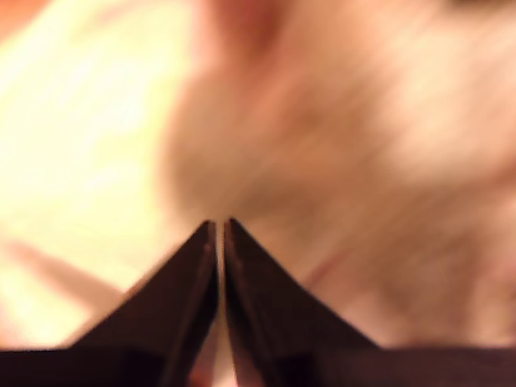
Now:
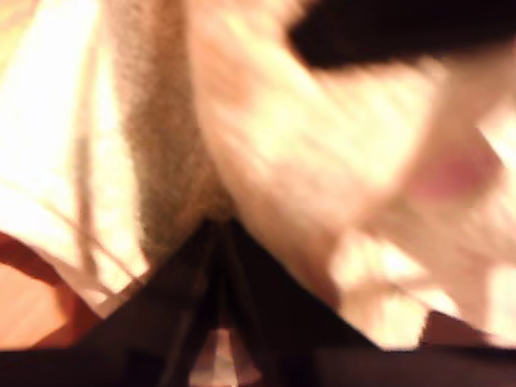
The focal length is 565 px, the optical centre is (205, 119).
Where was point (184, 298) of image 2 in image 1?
on the gripper
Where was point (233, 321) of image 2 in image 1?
on the gripper
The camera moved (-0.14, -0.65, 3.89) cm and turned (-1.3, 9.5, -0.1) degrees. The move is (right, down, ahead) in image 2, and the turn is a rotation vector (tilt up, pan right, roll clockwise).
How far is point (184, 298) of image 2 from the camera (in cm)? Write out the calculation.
Same point in image 1: it moves with the camera, so can't triangulate
Depth by eye ≈ 9.4 cm
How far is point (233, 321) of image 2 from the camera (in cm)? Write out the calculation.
Same point in image 1: it moves with the camera, so can't triangulate
Depth by eye ≈ 11.4 cm
